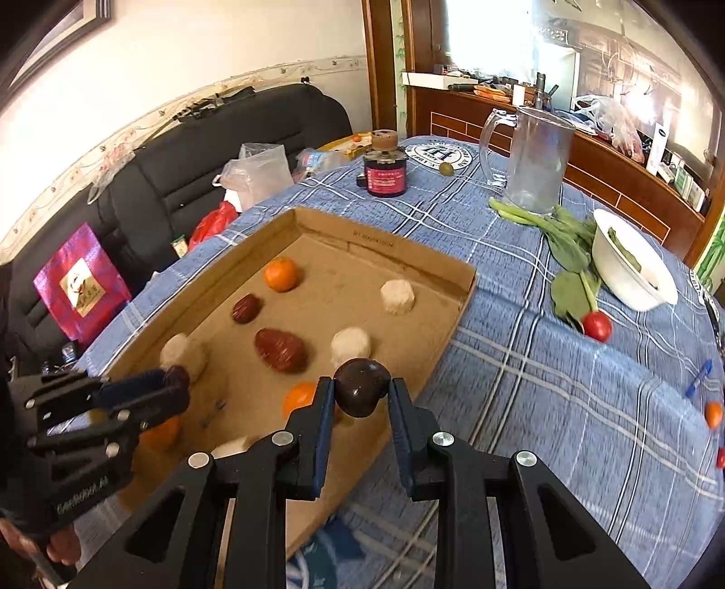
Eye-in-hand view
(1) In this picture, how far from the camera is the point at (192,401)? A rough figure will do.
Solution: 0.19 m
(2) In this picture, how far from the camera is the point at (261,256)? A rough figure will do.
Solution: 0.27 m
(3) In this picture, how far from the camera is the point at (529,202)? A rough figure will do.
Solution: 0.29 m
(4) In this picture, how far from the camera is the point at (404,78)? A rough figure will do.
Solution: 0.80 m
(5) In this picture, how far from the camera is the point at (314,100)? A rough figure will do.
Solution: 0.93 m
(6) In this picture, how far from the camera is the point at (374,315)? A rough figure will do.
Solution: 0.23 m
